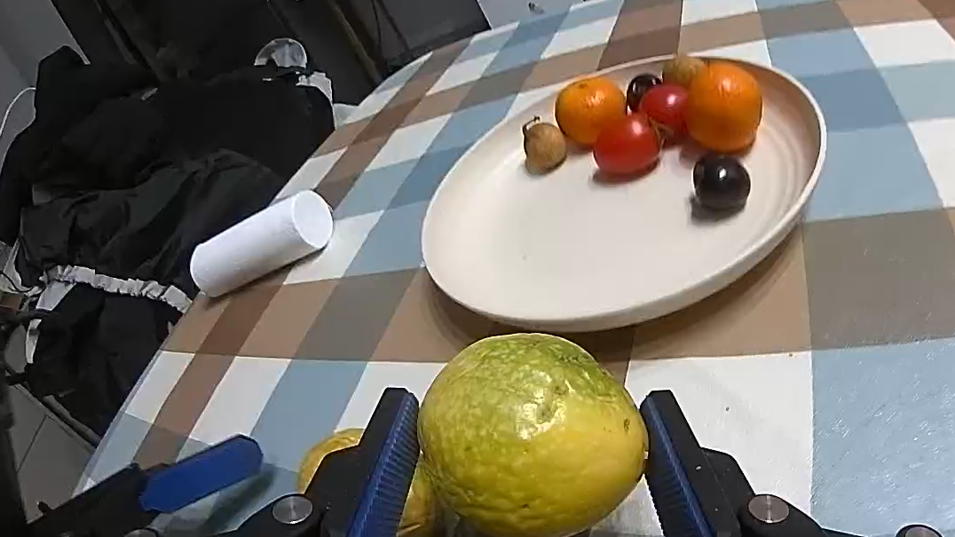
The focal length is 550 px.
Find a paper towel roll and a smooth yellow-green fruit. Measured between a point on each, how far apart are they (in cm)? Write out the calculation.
Paper towel roll: pixel (292, 229), depth ≈ 36.5 cm
Smooth yellow-green fruit: pixel (529, 437), depth ≈ 10.5 cm
Offset in the image plane ≈ 18.1 cm
Depth offset = 36.5 - 10.5 = 26.0 cm
Total distance = √(offset in the image plane² + depth offset²) = √(18.1² + 26.0²) = 31.7 cm
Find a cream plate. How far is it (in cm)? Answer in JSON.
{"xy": [564, 248], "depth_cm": 26.6}
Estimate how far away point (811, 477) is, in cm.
14.1
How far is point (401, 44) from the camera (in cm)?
234.0
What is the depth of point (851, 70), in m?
0.28
